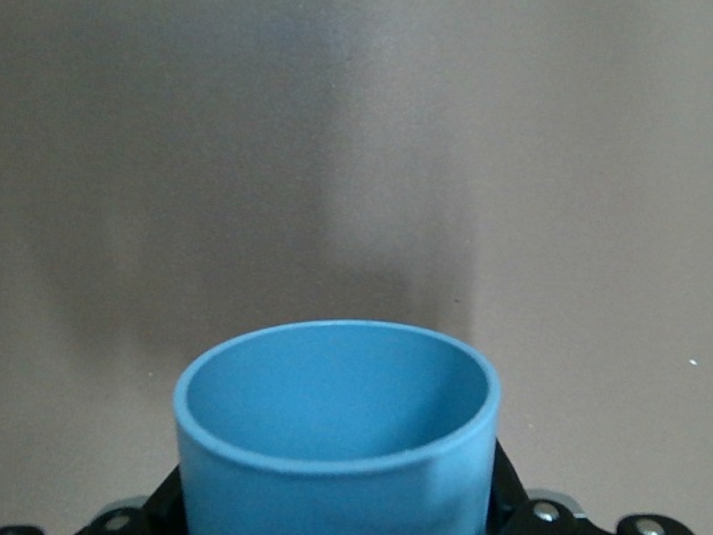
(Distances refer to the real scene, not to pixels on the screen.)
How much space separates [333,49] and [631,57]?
0.379ft

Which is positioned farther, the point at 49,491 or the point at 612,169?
the point at 612,169

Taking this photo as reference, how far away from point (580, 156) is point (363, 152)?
8.3 centimetres

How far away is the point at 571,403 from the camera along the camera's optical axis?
0.627 ft

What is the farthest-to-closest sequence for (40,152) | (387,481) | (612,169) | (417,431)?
(612,169) → (40,152) → (417,431) → (387,481)

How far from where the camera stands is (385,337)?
0.497 ft

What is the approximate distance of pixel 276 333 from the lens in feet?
0.487

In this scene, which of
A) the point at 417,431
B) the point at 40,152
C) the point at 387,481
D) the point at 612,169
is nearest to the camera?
the point at 387,481

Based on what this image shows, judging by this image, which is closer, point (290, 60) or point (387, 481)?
point (387, 481)

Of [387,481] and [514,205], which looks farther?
[514,205]

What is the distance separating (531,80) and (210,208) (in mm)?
125

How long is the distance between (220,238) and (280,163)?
0.108 ft

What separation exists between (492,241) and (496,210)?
11mm

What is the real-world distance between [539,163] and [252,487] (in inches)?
6.00

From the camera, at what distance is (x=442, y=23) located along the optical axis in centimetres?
18.5

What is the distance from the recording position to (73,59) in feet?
0.562

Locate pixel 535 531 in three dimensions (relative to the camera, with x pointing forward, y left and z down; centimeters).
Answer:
(10.2, -3.6, 5.4)

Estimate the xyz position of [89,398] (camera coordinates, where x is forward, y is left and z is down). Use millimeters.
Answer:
(172, 87, 43)

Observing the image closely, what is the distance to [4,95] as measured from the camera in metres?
0.169

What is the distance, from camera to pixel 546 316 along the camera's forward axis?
190mm

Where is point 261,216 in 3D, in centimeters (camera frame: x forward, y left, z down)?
(17.7, 3.2, -1.7)

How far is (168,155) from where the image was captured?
6.84 inches

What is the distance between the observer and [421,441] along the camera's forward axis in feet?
0.490
